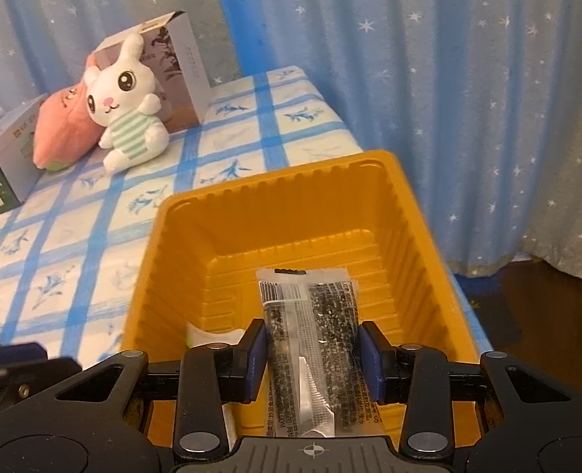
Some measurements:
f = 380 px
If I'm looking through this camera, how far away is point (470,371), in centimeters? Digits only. 8.4
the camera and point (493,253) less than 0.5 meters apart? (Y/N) N
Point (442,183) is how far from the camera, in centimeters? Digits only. 89.2
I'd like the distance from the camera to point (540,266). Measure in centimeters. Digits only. 112.2
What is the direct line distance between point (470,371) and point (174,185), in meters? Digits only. 0.455
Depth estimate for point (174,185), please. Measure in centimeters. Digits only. 48.4
